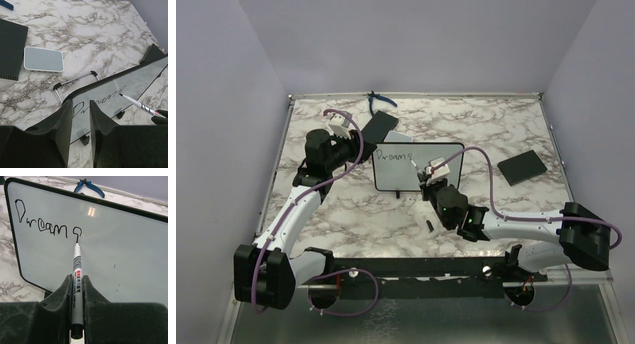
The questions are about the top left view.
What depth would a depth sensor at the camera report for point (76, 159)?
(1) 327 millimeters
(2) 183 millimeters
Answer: (1) 327 millimeters
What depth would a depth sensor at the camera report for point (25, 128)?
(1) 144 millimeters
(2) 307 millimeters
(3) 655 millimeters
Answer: (2) 307 millimeters
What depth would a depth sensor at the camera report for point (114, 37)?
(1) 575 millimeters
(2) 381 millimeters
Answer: (1) 575 millimeters
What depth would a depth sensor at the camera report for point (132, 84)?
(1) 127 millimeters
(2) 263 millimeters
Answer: (2) 263 millimeters
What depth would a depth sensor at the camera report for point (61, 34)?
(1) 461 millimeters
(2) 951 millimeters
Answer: (1) 461 millimeters
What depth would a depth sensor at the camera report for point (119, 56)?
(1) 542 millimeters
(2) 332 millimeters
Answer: (1) 542 millimeters
